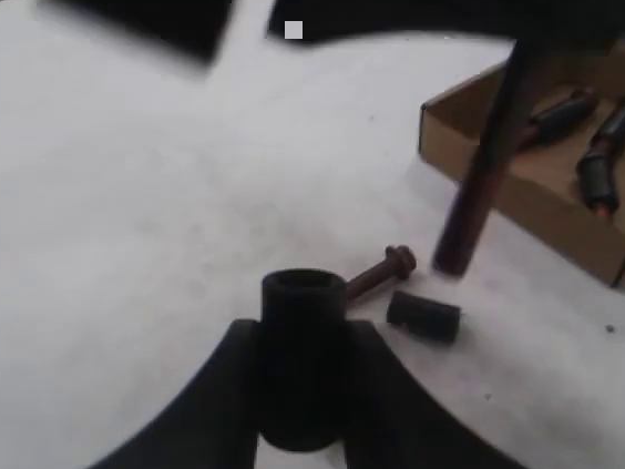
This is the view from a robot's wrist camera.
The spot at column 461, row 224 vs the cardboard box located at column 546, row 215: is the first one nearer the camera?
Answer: yep
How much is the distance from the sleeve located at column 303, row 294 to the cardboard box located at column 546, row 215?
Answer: 23.5 cm
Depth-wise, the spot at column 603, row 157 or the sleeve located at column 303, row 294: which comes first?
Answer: the sleeve located at column 303, row 294
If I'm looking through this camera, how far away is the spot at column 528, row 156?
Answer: 37.2 cm
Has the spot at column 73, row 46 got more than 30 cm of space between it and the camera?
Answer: yep
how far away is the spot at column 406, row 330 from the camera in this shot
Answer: 28.4 cm
